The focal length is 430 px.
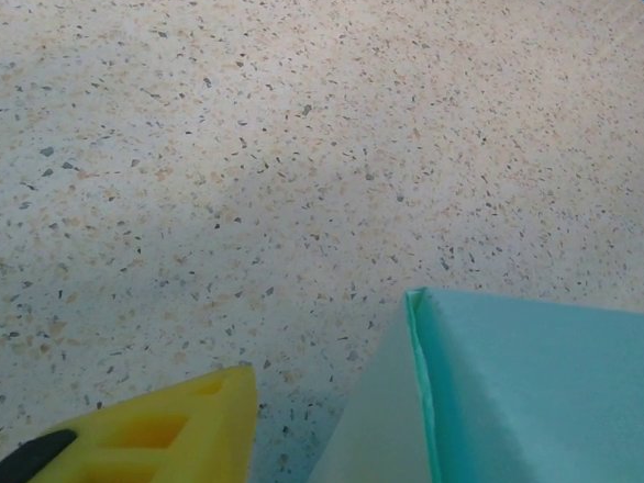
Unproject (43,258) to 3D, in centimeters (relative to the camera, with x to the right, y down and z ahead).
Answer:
(-9.2, 0.6, 14.1)

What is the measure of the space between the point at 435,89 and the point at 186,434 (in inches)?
8.93

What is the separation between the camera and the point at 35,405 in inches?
4.91

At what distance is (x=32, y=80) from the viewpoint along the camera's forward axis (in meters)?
0.17

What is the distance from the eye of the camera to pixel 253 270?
0.16 metres

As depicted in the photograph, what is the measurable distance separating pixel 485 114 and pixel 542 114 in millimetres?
48

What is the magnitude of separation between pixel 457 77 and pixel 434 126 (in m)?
0.05

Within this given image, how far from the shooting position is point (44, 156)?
15.5 cm

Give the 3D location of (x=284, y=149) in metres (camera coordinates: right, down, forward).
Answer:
(-0.017, -0.041, 0.189)

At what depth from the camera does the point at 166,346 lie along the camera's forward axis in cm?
14.2

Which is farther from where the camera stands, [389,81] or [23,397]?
[389,81]

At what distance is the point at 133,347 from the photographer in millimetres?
139

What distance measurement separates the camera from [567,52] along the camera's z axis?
306 mm

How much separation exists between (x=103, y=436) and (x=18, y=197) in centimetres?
11.8

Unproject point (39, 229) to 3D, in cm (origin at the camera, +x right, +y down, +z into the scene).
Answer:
(-9.5, -0.4, 14.4)

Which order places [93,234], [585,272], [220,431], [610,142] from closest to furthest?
[220,431], [93,234], [585,272], [610,142]

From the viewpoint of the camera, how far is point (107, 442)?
0.06 m

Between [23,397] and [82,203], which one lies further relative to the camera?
[82,203]

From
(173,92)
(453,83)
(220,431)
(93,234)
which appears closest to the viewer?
(220,431)

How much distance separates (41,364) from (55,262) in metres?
0.03

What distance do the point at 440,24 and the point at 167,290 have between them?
9.25 inches

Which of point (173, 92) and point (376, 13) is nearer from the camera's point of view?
point (173, 92)

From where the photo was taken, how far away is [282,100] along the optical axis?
7.91 inches
